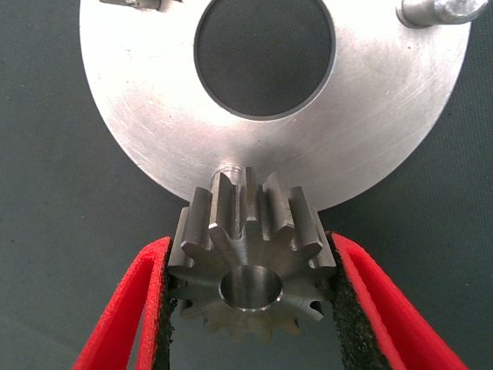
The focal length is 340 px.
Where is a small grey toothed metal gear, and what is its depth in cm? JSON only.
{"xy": [253, 264], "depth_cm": 8.1}
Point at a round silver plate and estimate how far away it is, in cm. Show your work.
Position in the image: (383, 94)
Edge pixels: (88, 79), (455, 79)
Apparent size = 455 - 88 = 367 px
Actual size: about 13.3 cm
Depth = focal length * actual size / apparent size = 340 * 13.3 / 367 = 12.3 cm
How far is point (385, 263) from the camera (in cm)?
15.3
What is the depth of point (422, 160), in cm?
13.4
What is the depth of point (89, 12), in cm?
11.9
